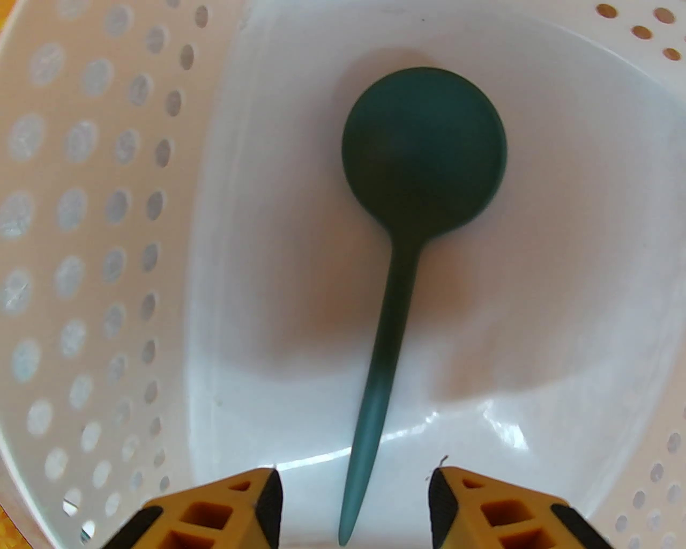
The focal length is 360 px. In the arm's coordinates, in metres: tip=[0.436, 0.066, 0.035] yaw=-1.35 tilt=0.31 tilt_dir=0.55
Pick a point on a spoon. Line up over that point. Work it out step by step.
Spoon: pixel (425, 147)
Where the gripper would land: (361, 430)
Offset right in the picture ≈ 0.017 m
Offset up in the picture ≈ 0.085 m
Picture right, in the arm's axes = (cos(yaw), sin(yaw)) = (cos(-1.35), sin(-1.35)) = (0.219, -0.976)
Picture up, in the arm's axes = (-sin(yaw), cos(yaw)) = (0.976, 0.219)
Move = offset right × picture right + offset up × picture up = 0.017 × (0.219, -0.976) + 0.085 × (0.976, 0.219) = (0.087, 0.002) m
Goal = tip + move = (0.436, 0.066) + (0.087, 0.002) = (0.523, 0.068) m
Distance to move = √(0.087² + 0.002²) = 0.087 m
Already lined up (within 0.02 m)? 0.087 ≥ 0.02, so no
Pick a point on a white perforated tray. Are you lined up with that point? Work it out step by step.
White perforated tray: pixel (194, 264)
Where the gripper would land: (361, 430)
Offset right in the picture ≈ -0.056 m
Offset up in the picture ≈ 0.053 m
Picture right, in the arm's axes = (cos(yaw), sin(yaw)) = (cos(-1.35), sin(-1.35)) = (0.219, -0.976)
Picture up, in the arm's axes = (-sin(yaw), cos(yaw)) = (0.976, 0.219)
Move = offset right × picture right + offset up × picture up = -0.056 × (0.219, -0.976) + 0.053 × (0.976, 0.219) = (0.039, 0.066) m
Goal = tip + move = (0.436, 0.066) + (0.039, 0.066) = (0.475, 0.132) m
Distance to move = √(0.039² + 0.066²) = 0.077 m
Lined up (within 0.02 m)? 0.077 ≥ 0.02, so no
